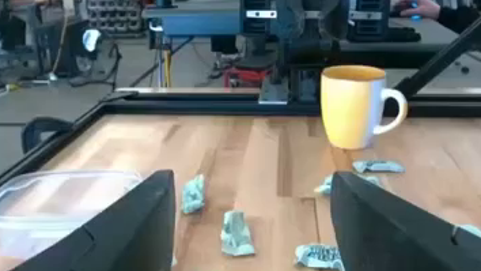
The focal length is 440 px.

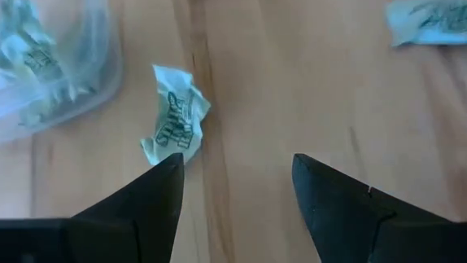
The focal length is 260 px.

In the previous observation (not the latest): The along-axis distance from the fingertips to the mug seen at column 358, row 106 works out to 35.0 centimetres.
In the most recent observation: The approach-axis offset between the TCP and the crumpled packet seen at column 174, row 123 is 3.3 centimetres.
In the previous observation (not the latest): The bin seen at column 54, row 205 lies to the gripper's left.
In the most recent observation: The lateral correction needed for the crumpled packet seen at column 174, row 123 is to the left.
